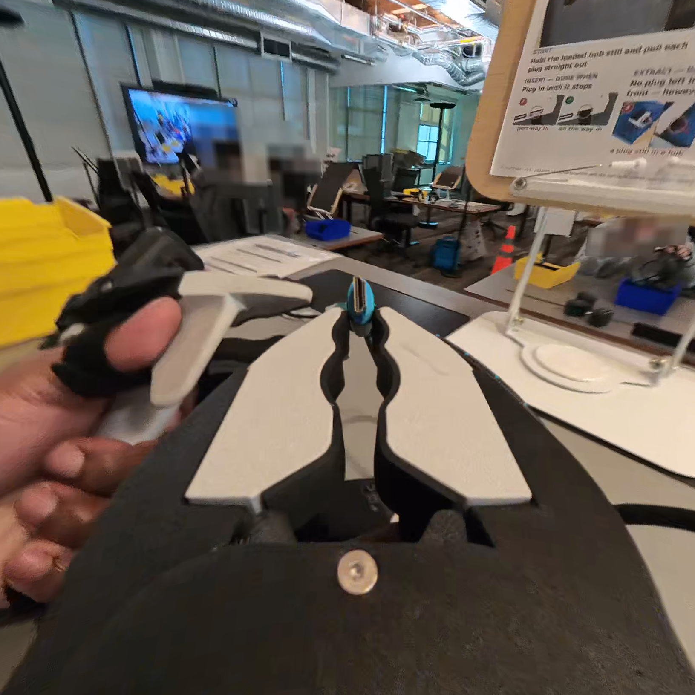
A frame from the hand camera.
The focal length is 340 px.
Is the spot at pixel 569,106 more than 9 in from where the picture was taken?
yes
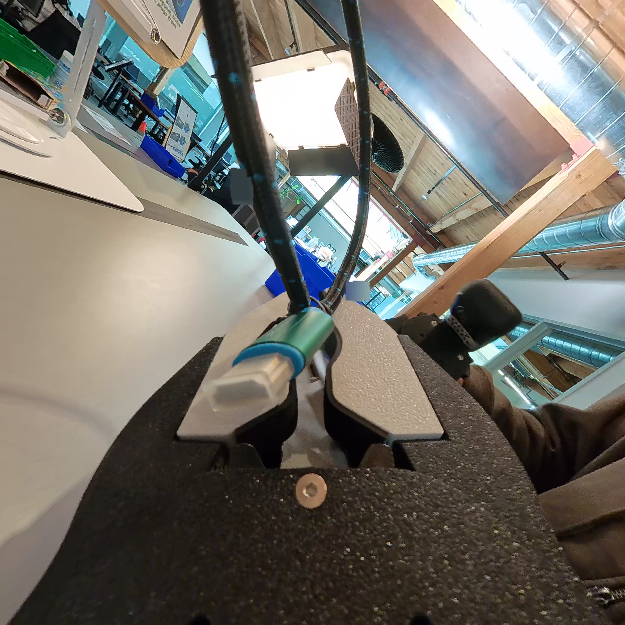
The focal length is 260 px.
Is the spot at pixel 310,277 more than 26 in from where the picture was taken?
no
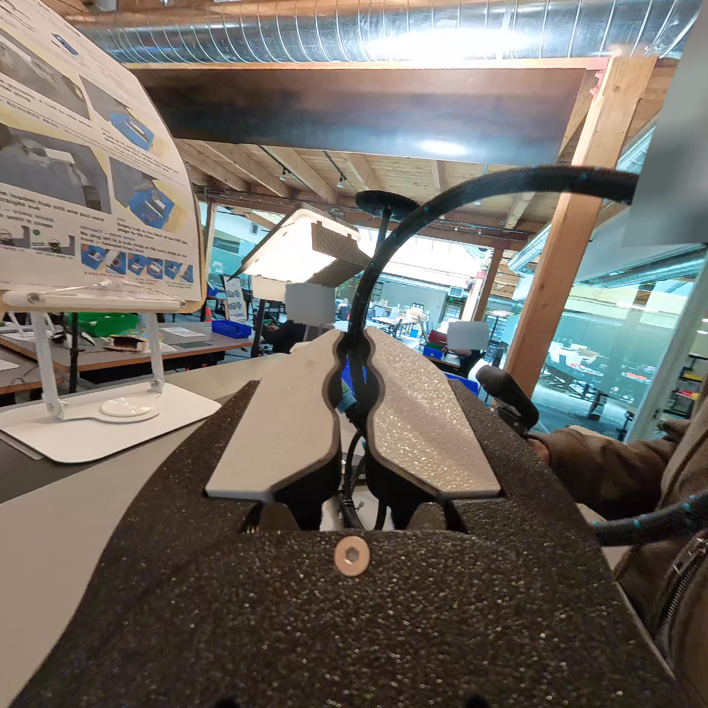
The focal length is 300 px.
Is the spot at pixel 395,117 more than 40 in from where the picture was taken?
yes
